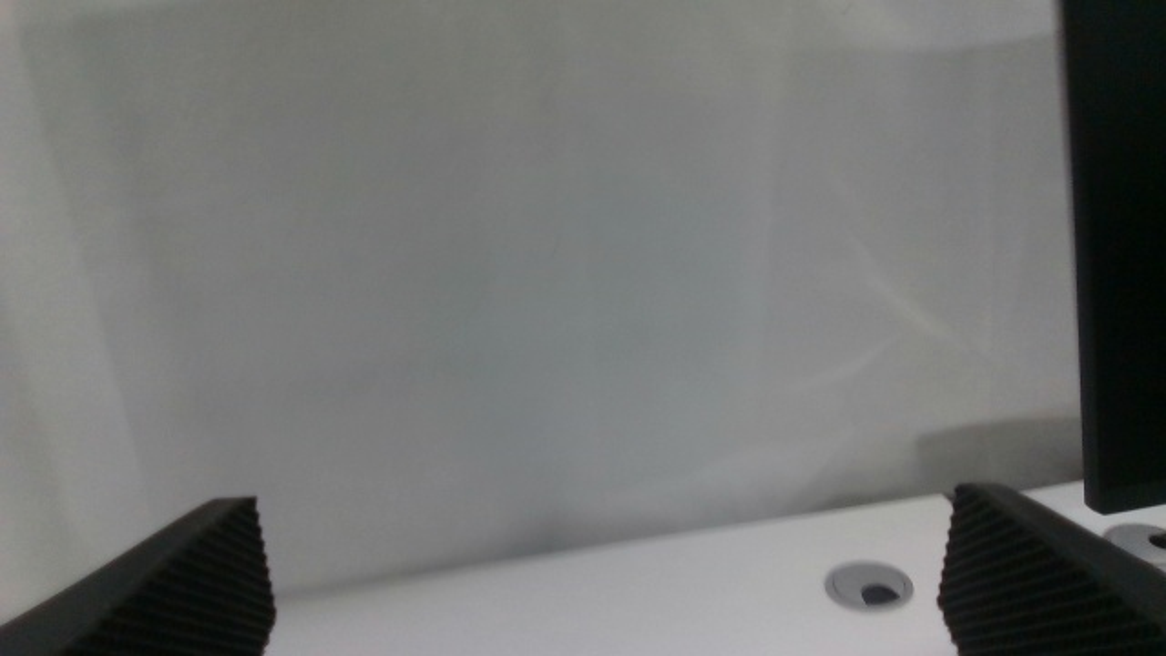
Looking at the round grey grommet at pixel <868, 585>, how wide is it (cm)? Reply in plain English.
About 5.6 cm across.

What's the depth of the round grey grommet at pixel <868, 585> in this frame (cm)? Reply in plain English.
55.9 cm, roughly.

